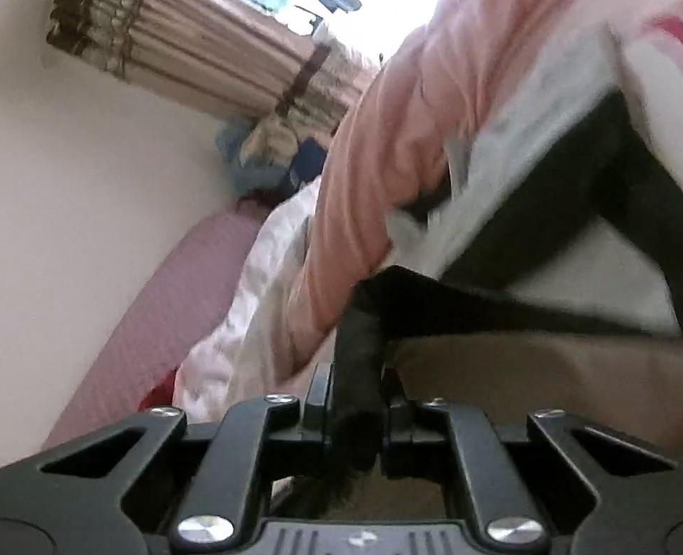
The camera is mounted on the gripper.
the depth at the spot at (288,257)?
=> around 115.2 cm
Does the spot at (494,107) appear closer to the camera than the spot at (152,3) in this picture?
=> yes
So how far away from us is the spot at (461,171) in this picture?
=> around 59.5 cm
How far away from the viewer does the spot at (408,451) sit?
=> around 9.2 cm
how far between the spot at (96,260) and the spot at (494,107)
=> around 193.9 cm
